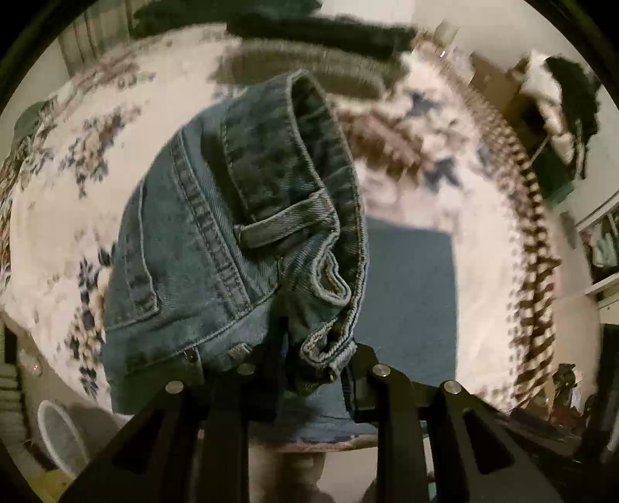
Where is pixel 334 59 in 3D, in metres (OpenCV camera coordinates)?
(0.037, -0.308, 0.261)

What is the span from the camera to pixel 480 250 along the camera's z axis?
0.775 feet

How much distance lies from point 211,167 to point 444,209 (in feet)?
0.833

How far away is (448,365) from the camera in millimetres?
179

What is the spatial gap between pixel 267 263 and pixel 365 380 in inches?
2.42

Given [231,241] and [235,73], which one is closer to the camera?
[231,241]

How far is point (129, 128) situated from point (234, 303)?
0.369 metres

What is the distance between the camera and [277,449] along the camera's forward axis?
17.0 centimetres

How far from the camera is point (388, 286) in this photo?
0.667 feet

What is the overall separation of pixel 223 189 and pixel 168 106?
0.332 metres

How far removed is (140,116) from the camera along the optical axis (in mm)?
256

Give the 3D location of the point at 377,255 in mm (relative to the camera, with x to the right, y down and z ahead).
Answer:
(61, -5, 210)

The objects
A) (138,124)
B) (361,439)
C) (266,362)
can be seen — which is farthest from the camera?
(138,124)

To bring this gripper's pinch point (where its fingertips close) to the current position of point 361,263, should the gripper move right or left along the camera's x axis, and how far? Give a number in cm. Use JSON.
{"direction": "right", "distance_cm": 2.1}

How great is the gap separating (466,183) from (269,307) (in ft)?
1.040

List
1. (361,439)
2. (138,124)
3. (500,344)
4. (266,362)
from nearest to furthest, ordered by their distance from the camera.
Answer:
1. (266,362)
2. (361,439)
3. (500,344)
4. (138,124)

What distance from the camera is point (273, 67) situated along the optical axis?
0.273 m

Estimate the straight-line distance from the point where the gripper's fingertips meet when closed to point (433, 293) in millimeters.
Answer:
140

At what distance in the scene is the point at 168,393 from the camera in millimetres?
60

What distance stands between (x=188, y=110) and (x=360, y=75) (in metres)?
0.267

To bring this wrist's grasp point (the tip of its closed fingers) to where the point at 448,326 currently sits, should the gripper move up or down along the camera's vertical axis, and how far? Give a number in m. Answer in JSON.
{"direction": "down", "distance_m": 0.028}

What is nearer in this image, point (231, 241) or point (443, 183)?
point (231, 241)

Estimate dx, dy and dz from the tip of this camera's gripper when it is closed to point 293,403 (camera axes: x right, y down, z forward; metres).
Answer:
(-0.014, 0.078, 0.034)

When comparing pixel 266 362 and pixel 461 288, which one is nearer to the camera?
pixel 266 362

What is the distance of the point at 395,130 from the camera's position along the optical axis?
0.927 ft

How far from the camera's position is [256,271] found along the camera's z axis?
0.328 ft

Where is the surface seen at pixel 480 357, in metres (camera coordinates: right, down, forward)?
(0.197, 0.111, 0.206)
